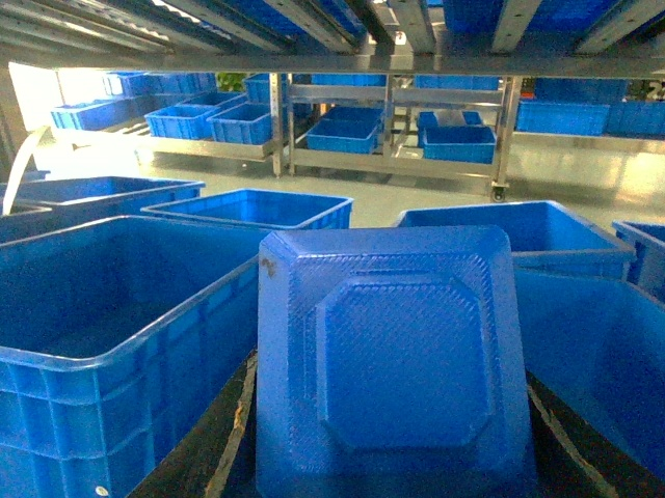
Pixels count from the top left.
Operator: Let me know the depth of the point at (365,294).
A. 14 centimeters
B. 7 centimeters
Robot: B
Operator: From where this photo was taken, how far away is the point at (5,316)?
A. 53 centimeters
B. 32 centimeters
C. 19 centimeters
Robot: A
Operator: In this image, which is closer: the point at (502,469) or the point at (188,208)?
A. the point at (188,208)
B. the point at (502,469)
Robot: B
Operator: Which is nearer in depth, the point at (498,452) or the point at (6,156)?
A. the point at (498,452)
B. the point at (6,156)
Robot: A
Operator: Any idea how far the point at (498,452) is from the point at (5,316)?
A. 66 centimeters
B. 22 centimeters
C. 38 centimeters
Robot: A
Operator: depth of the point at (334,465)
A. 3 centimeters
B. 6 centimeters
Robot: B
